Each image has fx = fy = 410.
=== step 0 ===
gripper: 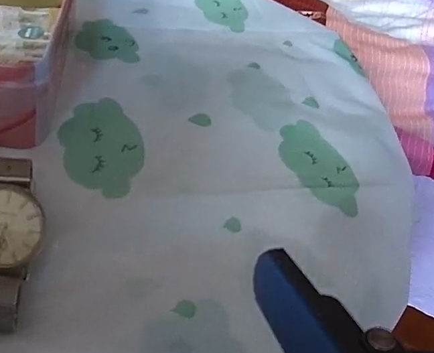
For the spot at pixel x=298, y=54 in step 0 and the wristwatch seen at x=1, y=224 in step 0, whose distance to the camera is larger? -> The spot at pixel x=298, y=54 in step 0.
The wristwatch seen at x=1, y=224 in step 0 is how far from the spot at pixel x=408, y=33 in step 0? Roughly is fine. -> 25 in.
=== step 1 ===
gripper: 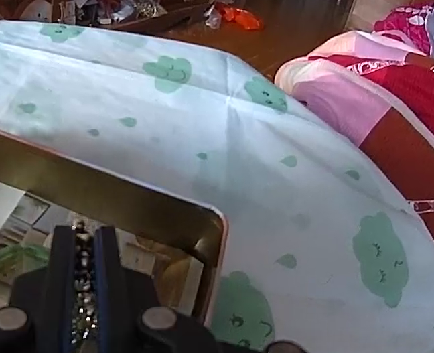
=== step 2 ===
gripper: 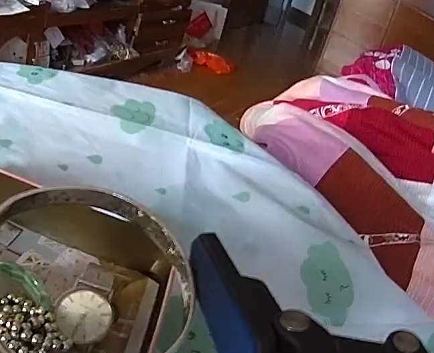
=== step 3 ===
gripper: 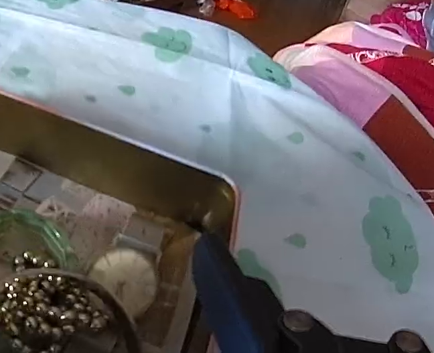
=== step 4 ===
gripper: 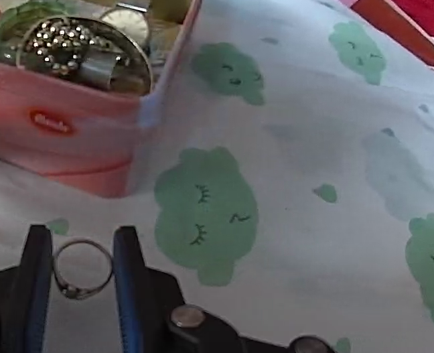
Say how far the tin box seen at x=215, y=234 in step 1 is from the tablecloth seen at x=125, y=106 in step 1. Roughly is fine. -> 6 in.
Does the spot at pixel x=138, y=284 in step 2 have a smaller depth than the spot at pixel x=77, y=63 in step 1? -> Yes.
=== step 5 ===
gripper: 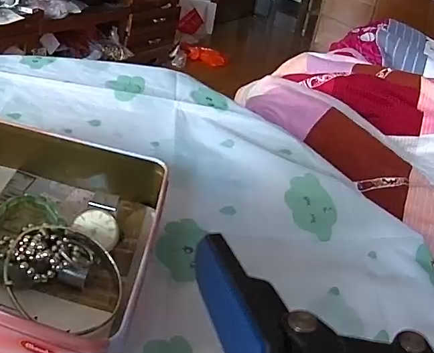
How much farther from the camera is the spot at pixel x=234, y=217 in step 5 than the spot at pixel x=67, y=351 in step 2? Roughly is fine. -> 5 in.
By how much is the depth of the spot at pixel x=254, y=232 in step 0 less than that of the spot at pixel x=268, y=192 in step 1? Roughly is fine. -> 4 in.
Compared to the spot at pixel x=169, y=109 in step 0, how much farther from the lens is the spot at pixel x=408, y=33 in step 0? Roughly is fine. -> 14 in.
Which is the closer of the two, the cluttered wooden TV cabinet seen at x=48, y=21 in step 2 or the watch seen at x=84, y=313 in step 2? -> The watch.
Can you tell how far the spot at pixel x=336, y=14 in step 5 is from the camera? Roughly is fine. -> 111 in.
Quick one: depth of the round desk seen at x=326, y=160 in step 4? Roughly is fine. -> 8 in.
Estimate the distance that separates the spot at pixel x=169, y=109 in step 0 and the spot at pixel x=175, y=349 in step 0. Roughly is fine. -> 5 in.
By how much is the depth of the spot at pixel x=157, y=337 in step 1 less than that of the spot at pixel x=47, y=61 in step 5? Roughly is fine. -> 14 in.
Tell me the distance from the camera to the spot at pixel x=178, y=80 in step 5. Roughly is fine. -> 19 in.
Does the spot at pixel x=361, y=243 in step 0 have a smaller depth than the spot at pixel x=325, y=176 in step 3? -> Yes.
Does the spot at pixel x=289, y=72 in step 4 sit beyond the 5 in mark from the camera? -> Yes.
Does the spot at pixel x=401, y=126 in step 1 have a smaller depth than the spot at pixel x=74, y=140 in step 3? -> No.
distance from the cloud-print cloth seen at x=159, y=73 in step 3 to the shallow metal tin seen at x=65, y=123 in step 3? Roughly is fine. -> 5 in.
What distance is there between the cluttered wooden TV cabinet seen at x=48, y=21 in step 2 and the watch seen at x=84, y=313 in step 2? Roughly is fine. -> 53 in.
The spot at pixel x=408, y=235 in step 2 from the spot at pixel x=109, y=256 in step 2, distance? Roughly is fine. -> 16 in.
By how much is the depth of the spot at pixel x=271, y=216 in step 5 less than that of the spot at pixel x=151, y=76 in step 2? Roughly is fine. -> 65 in.
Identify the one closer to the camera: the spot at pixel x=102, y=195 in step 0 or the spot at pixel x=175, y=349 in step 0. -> The spot at pixel x=175, y=349 in step 0.
